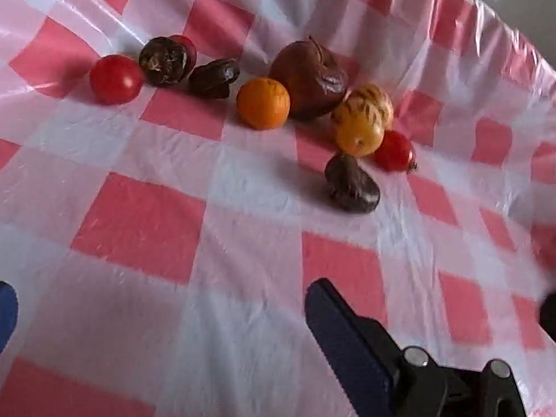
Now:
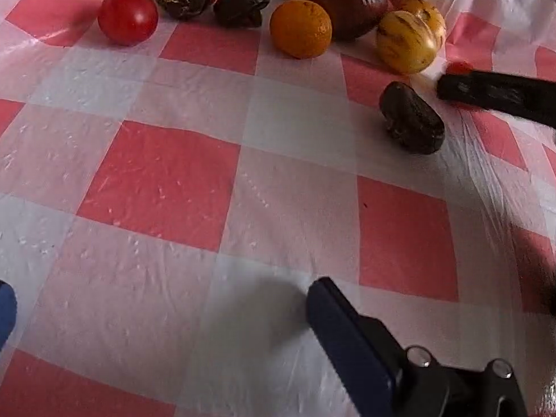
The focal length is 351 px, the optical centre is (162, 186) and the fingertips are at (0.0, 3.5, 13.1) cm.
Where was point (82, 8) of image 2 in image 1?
[74, 64]
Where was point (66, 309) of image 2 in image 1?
[62, 324]
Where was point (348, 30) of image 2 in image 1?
[306, 111]
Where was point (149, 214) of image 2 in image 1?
[132, 251]
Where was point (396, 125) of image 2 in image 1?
[338, 190]
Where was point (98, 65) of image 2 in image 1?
[86, 120]
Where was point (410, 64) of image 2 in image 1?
[356, 143]
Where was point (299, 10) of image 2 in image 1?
[263, 87]
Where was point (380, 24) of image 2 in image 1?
[335, 109]
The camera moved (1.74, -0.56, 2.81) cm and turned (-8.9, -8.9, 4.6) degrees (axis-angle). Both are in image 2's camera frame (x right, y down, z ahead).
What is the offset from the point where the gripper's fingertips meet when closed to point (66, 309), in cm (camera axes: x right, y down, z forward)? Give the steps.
In image 1: (62, 324)
Lens distortion: large, but it mostly cancels out here
Corrected for the turn = (62, 324) rotated by (8.9, 8.9, -4.6) degrees = (131, 266)
Parallax in x = 131 - 66 = 65 px
Pixels from centre = 131 - 162 = -31 px
Depth = (focal length * move right - pixels from centre * move ahead) / parallax = (351 * 1.74 - (-31) * 2.81) / 65 = (610.74 - (-87.11)) / 65 = 697.85 / 65 = 10.7 cm
Right of the camera ≈ -3.1 cm
Down from the camera ≈ 4.0 cm
Offset = (right, down, depth) - fingertips = (-3.1, 4.0, 10.7) - (0.0, 3.5, 13.1) = (-3.1, 0.5, -2.4) cm
If I closed now, would that point be between the fingertips? maybe
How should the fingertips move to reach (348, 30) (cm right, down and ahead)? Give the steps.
In image 1: (306, 111)
Lens distortion: too large to triangulate
Depth by eye ≈ 19.3 cm
Right of the camera ≈ 12.4 cm
Down from the camera ≈ -10.4 cm
Offset = (right, down, depth) - fingertips = (12.4, -10.4, 19.3) - (0.0, 3.5, 13.1) = (12.4, -13.9, 6.2) cm
If I closed now, would that point be between the fingertips? no
